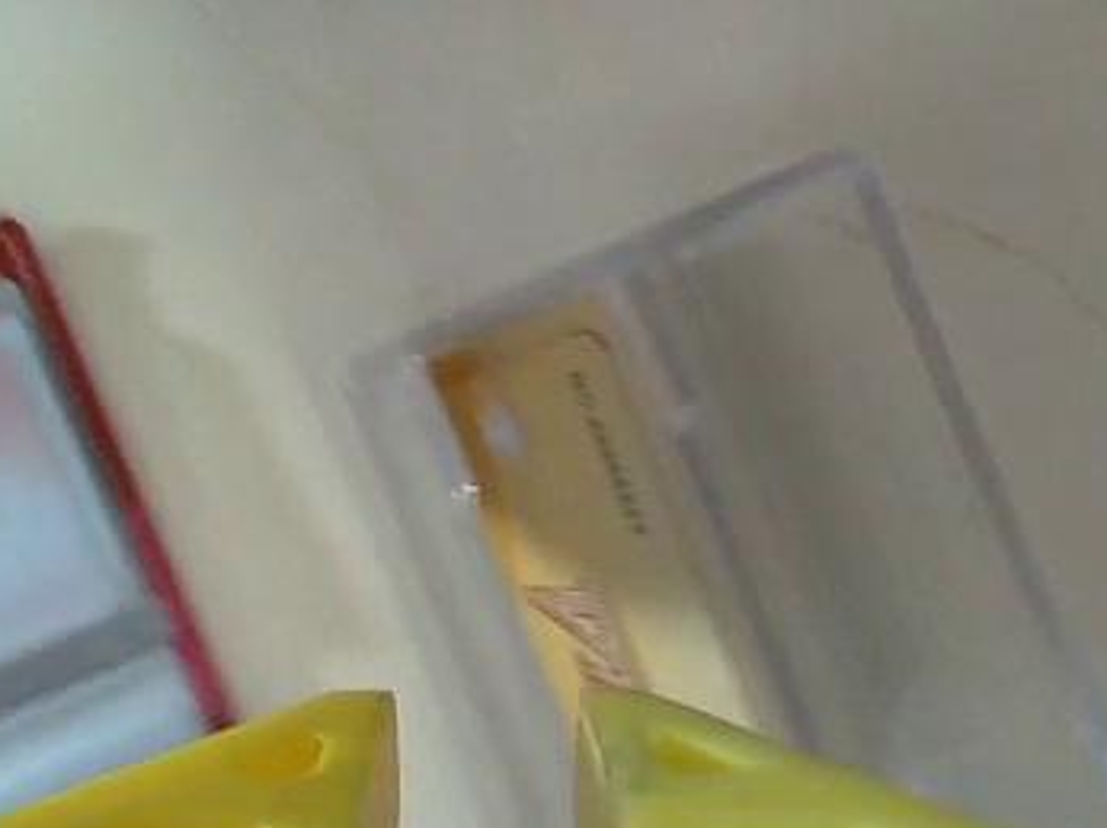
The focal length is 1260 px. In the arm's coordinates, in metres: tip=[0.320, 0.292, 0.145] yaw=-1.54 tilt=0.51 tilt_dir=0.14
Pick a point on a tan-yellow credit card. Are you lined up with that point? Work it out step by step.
Tan-yellow credit card: pixel (593, 541)
Going straight down, the gripper lands at: (524, 544)
Gap right in the picture: about 0.010 m
Gap up in the picture: about 0.002 m
Picture right, in the arm's axes = (cos(yaw), sin(yaw)) = (cos(-1.54), sin(-1.54)) = (0.031, -1.000)
Picture up, in the arm's axes = (-sin(yaw), cos(yaw)) = (1.000, 0.031)
Move = gap right * picture right + gap up * picture up = 0.010 * (0.031, -1.000) + 0.002 * (1.000, 0.031) = (0.002, -0.010) m
Goal = tip + move = (0.320, 0.292) + (0.002, -0.010) = (0.322, 0.282) m
Length of the move = sqrt(0.002^2 + (-0.010)^2) = 0.010 m
Lined up (within 0.02 m)? 0.010 < 0.02, so yes
